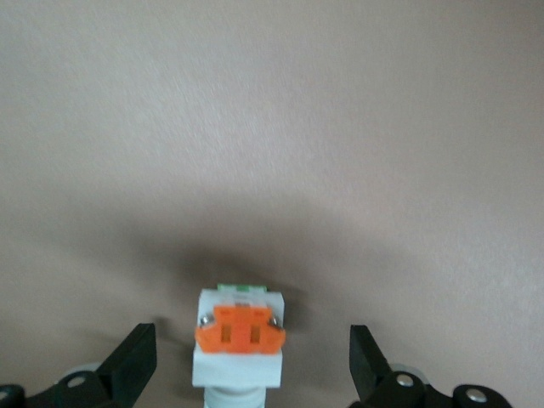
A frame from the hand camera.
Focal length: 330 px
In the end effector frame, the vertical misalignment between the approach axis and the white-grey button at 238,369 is 0.4 centimetres down.
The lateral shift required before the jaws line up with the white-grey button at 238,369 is 0.5 centimetres to the left.
